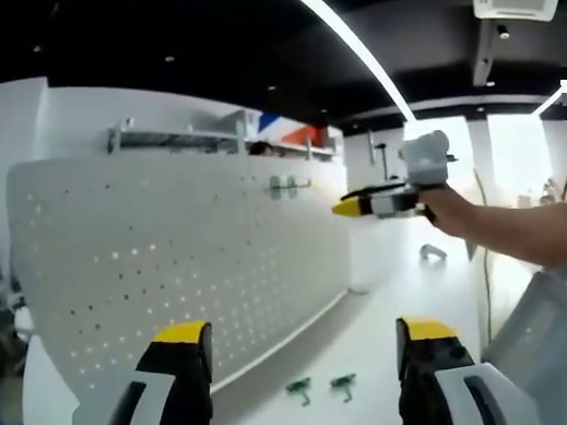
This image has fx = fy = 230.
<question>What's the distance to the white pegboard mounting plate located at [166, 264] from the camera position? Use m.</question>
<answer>Seen from the camera, the white pegboard mounting plate located at [166, 264] lies at a depth of 0.26 m.</answer>
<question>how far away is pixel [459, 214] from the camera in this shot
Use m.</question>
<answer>Pixel [459, 214] lies at roughly 0.25 m from the camera.</answer>
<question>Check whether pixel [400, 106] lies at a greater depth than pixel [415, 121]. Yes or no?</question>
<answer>No</answer>
